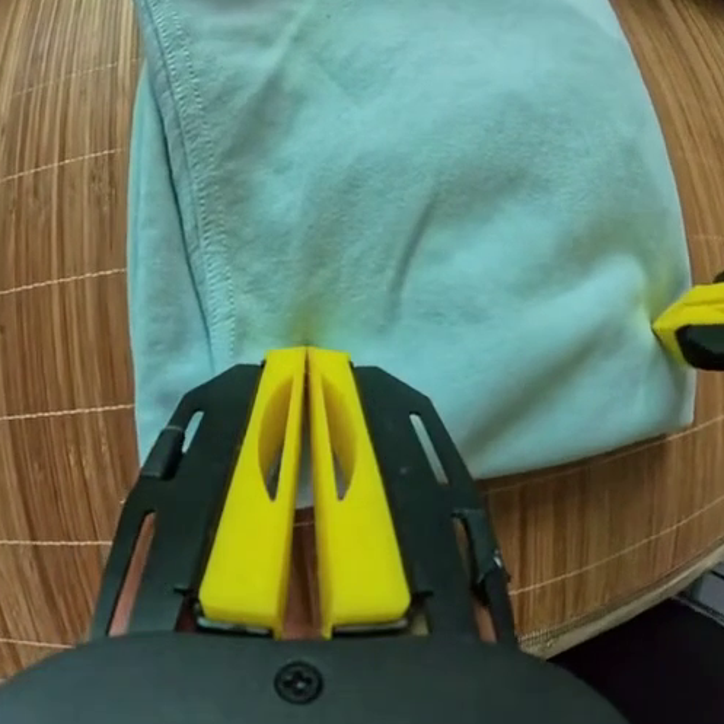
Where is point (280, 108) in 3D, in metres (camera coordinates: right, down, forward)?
(-0.031, -0.107, 0.152)

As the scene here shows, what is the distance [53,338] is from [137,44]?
177 mm

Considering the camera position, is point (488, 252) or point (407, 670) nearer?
point (407, 670)

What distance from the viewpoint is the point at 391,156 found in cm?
16.3

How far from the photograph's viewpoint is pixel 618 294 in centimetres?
18.8

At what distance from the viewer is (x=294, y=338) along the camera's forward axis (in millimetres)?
162

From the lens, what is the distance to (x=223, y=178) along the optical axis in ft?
0.51

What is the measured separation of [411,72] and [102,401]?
0.21 metres

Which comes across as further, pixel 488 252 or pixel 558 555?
pixel 558 555

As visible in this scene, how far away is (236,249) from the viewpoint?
158 mm

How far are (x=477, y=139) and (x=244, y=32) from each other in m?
0.12

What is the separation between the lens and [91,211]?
0.17 meters

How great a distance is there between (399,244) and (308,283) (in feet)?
0.14

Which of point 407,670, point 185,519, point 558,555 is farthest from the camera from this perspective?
point 558,555

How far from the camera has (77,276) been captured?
16.8 cm

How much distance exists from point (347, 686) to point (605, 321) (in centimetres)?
19.6

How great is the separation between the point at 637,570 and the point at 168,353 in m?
0.33

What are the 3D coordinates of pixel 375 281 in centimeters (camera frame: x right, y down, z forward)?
(0.6, -3.3, 16.8)

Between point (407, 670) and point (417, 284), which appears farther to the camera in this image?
point (417, 284)

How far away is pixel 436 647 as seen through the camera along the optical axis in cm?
5.2

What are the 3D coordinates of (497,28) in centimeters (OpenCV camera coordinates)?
(7.4, -16.5, 16.2)

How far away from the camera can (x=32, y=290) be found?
0.16 m

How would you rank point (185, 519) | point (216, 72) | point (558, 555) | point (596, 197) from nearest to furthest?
point (185, 519) < point (216, 72) < point (596, 197) < point (558, 555)
